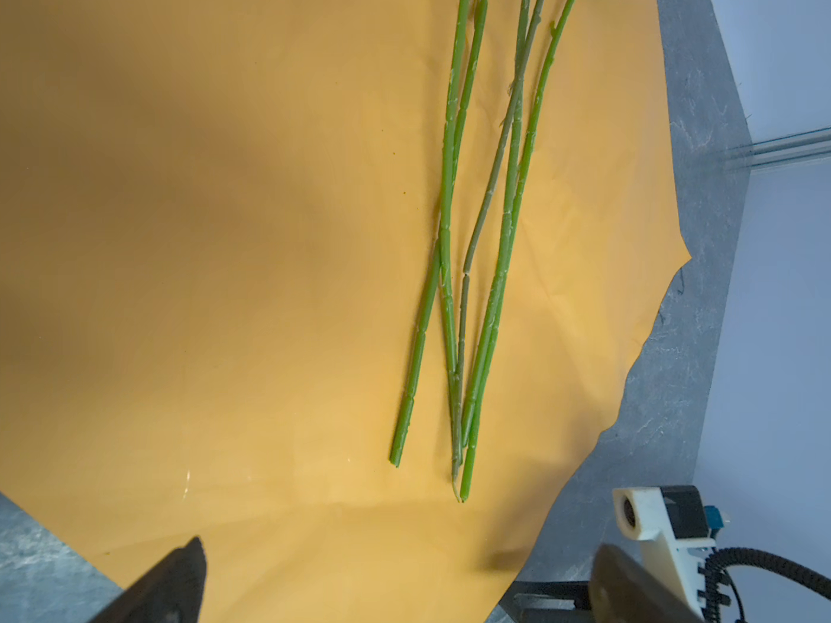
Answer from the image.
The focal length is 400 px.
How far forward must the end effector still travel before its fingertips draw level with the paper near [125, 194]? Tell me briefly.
0.09 m in the pointing direction.
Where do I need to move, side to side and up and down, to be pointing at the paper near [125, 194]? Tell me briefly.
Move 0.09 m to the left and 0.07 m up.
